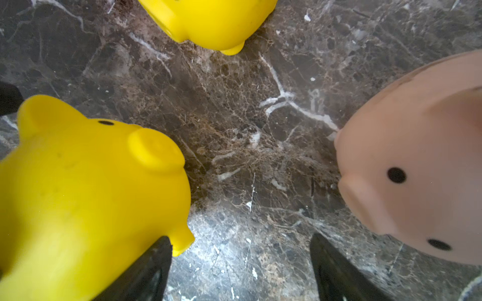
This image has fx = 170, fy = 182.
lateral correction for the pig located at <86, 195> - 7 centimeters left
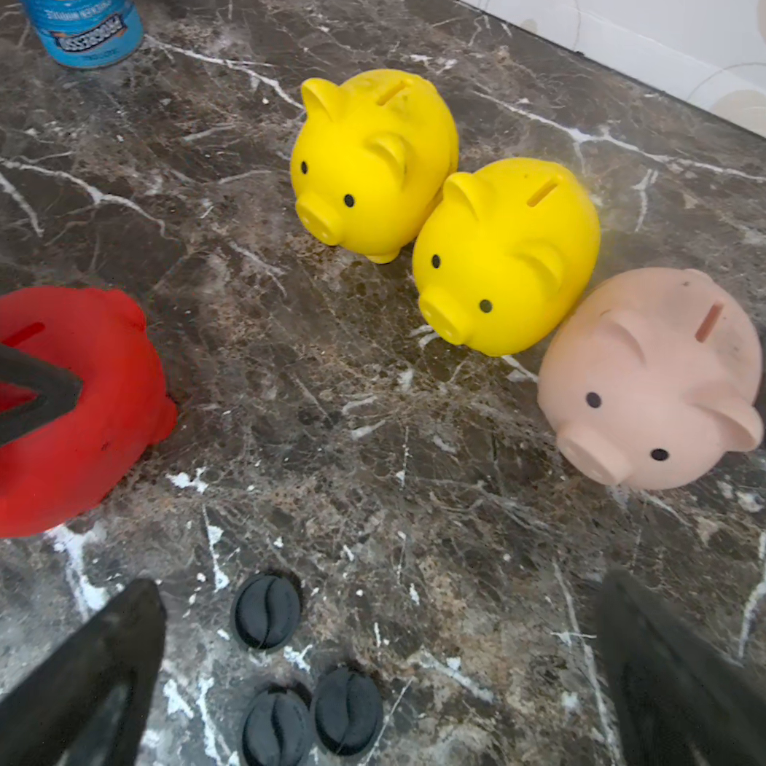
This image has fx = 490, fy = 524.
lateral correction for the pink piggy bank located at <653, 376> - 13 centimeters right
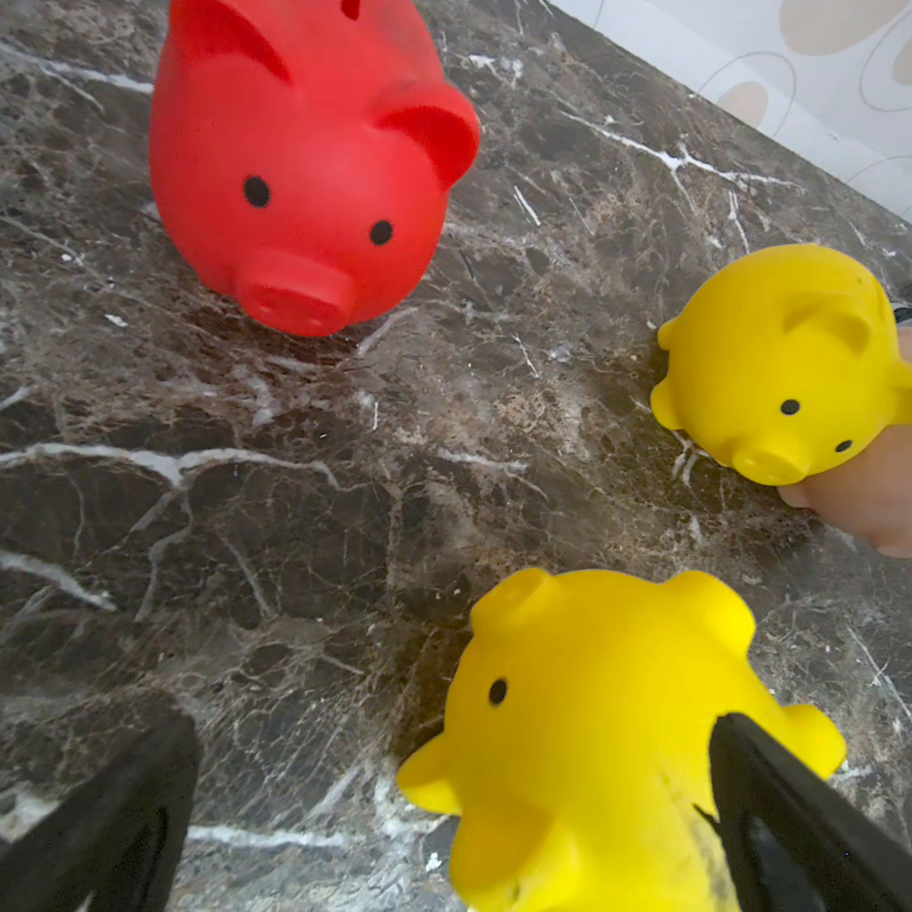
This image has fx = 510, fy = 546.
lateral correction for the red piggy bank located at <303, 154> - 4 centimeters left
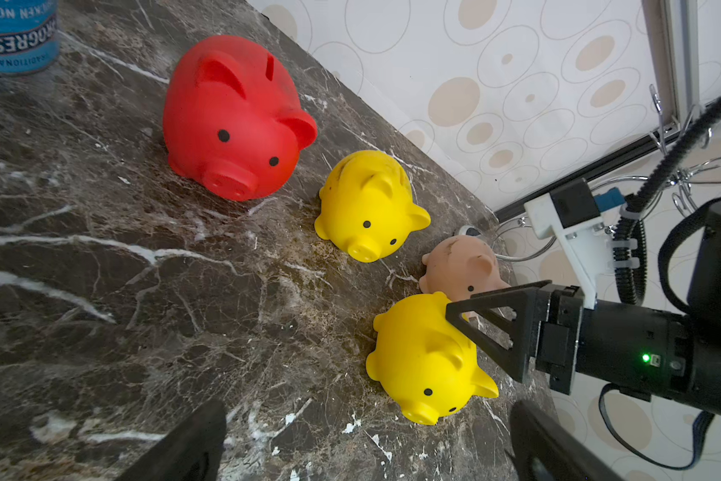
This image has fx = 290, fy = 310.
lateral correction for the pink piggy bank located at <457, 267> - 12 centimeters right
